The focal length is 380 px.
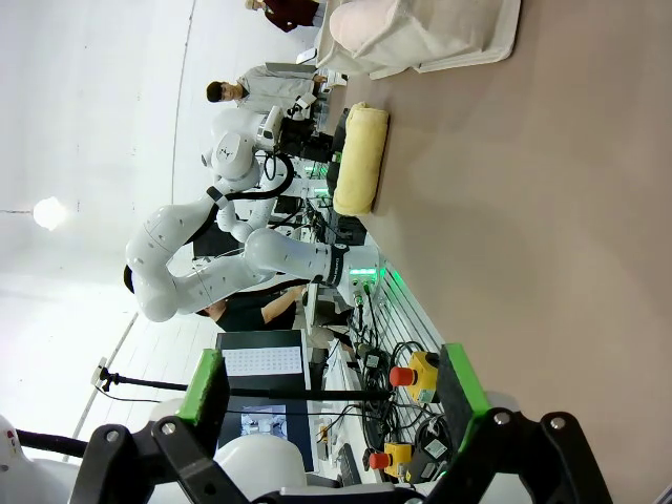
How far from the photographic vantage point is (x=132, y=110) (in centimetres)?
396.7

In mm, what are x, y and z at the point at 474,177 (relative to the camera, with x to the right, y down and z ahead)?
(149, -88, 392)

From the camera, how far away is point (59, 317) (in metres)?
3.188

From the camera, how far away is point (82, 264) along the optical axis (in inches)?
164.64

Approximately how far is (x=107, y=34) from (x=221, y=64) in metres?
1.596

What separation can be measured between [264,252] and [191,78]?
13.617ft

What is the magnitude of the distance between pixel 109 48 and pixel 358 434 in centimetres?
495.0

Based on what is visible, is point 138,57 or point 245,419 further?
point 138,57

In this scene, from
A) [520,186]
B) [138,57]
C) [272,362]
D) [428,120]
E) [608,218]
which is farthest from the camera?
[138,57]

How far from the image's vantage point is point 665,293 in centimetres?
15.9

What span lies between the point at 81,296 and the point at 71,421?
175.9 centimetres

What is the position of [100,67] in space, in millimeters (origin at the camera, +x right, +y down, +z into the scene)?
(-2918, -2359, 3644)

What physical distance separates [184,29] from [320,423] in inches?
183.66

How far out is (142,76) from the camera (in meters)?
3.882

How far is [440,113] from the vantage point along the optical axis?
0.485 metres

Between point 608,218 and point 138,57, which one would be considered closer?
point 608,218

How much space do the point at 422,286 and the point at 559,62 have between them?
1.080 feet

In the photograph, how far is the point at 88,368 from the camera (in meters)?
2.756

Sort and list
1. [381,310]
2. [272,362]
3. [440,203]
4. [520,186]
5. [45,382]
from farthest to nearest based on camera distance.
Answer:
1. [45,382]
2. [272,362]
3. [381,310]
4. [440,203]
5. [520,186]

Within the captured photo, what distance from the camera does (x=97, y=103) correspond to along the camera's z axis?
376.9 cm

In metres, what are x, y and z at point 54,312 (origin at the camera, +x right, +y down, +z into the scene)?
(-2.993, 0.564, 3.232)

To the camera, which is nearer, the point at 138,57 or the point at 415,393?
the point at 415,393

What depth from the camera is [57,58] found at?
3388 mm
